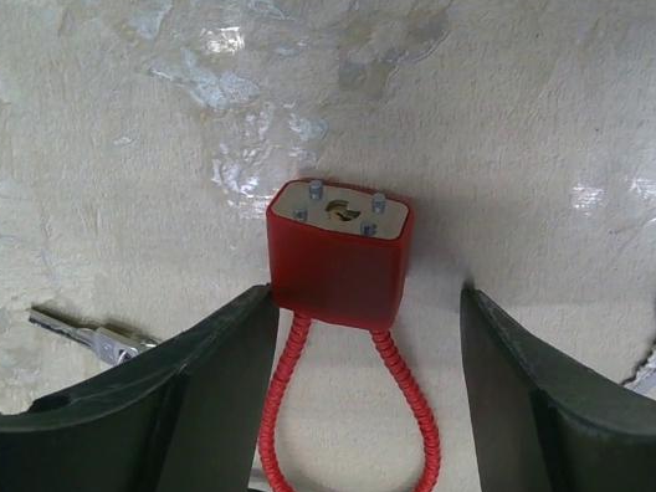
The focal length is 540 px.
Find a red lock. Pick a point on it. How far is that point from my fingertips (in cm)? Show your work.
Where the fingertips would meet: pixel (368, 301), depth: about 14.8 cm
Red lock: pixel (339, 226), depth: about 12.7 cm
Ahead = object depth - fingertip depth = 12.7 - 14.8 = -2.1 cm
Right of the fingertips: about -0.6 cm
Down from the fingertips: about -2.1 cm
Total distance = sqrt(ahead^2 + right^2 + down^2) = sqrt((-2.1)^2 + (-0.6)^2 + (-2.1)^2) = 3.0 cm
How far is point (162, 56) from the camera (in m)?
0.127
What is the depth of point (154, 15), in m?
0.122
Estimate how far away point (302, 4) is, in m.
0.118
